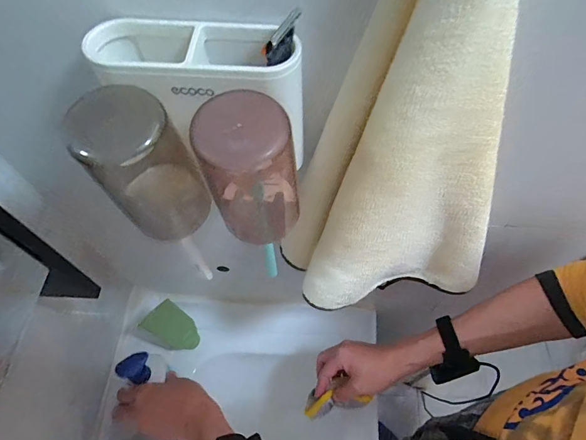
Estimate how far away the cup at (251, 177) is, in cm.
28.8
